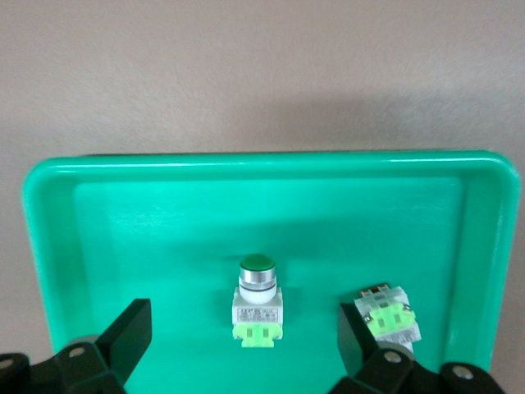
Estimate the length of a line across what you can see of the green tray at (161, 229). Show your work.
Real size ≈ 33.3 cm
Edge pixels: (39, 277), (505, 270)
Size in the image = √((505 − 39)² + (277 − 270)²) = 466 px
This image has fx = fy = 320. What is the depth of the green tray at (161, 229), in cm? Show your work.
Distance = focal length × real size / size in the image = 320 × 33.3 / 466 = 22.9 cm
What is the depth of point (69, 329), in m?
0.245
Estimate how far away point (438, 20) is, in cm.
21.0
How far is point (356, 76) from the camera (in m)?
0.218
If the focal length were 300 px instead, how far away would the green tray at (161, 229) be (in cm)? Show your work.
Distance = focal length × real size / size in the image = 300 × 33.3 / 466 = 21.4 cm
